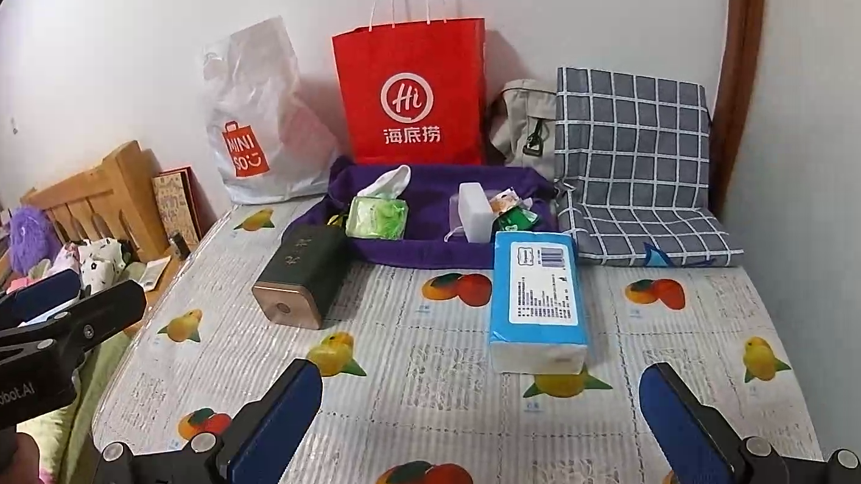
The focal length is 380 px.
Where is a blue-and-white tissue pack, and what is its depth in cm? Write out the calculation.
Pixel: (536, 302)
Edges: (491, 302), (582, 302)
Apparent span = 582 − 491 = 91 px
Real span ≈ 8.9 cm
Depth = focal length × real span / apparent span = 380 × 8.9 / 91 = 37.2 cm
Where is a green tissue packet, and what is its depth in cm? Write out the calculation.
Pixel: (374, 217)
Edges: (375, 238), (378, 198)
Apparent span = √((378 − 375)² + (238 − 198)²) = 40 px
Real span ≈ 5.3 cm
Depth = focal length × real span / apparent span = 380 × 5.3 / 40 = 50.4 cm
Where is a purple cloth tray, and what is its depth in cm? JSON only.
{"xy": [428, 195], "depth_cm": 60.6}
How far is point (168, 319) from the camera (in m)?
0.399
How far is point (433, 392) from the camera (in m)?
0.342
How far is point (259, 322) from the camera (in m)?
0.409
